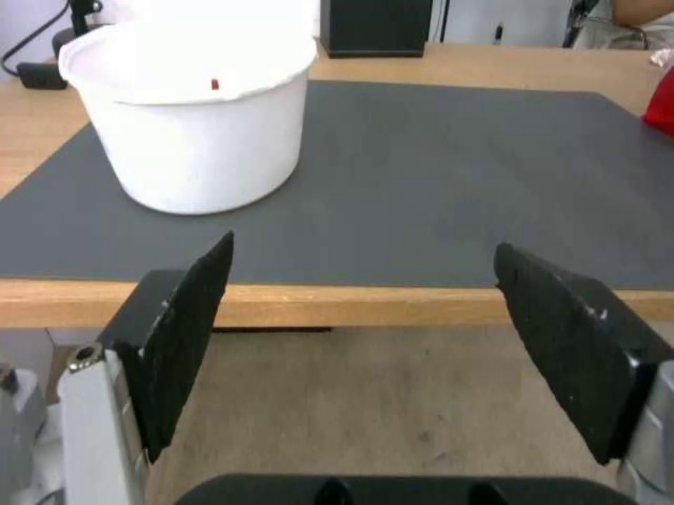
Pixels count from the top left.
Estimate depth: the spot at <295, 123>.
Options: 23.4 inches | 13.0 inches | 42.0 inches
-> 13.0 inches
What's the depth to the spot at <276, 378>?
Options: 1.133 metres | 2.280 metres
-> 1.133 metres
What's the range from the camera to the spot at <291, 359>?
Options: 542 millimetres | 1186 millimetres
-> 1186 millimetres
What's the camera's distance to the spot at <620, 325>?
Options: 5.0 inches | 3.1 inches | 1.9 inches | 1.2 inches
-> 3.1 inches
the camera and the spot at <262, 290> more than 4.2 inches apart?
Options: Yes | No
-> Yes
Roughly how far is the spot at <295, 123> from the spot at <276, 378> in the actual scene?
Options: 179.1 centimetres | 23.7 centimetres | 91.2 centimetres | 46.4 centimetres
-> 91.2 centimetres
